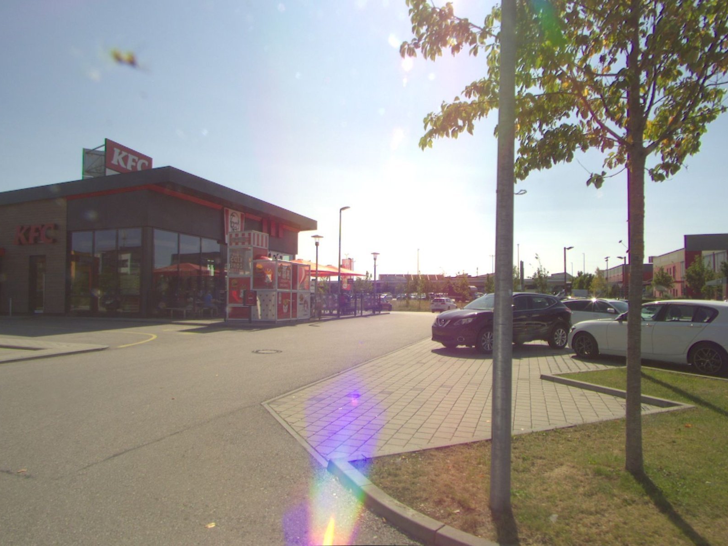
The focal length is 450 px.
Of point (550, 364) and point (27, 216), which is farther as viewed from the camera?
point (27, 216)

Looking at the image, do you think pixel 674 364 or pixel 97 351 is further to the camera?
pixel 97 351

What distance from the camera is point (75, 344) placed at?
11.2 m

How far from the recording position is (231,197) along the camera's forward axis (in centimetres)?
2394

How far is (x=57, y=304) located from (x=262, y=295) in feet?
38.2

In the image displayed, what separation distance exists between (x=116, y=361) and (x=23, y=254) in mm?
19094

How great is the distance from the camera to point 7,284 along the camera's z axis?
77.4 ft

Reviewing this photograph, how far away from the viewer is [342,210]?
24971 mm

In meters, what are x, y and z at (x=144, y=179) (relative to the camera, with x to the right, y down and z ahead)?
(-9.90, -4.03, 20.33)

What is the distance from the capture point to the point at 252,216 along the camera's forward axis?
28.2m

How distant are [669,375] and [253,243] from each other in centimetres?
1512

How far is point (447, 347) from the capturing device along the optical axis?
13.0m

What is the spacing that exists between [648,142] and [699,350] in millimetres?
7008

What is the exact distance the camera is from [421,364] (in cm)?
1001

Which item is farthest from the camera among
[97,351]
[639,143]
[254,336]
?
[254,336]

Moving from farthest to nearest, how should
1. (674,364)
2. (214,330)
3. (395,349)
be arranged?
(214,330), (395,349), (674,364)

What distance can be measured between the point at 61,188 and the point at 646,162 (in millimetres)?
25587

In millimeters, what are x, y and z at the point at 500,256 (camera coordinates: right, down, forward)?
(904, -102, 2946)

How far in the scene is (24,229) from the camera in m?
23.1

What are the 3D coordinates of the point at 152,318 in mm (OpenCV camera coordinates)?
(-9688, 2009, 20448)

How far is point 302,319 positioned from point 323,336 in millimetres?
5000

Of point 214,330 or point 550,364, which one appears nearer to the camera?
point 550,364

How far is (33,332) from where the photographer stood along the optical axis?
47.5 feet
